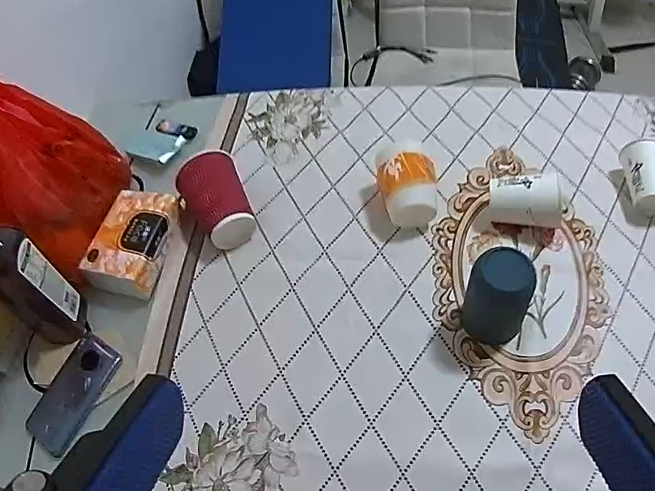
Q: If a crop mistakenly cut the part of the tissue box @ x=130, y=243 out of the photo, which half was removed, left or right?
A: left
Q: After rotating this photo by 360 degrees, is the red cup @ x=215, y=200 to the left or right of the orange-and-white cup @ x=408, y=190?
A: left
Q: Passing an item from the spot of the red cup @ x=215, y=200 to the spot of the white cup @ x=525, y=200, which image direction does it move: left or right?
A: right
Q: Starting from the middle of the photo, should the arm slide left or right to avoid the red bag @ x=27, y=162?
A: right
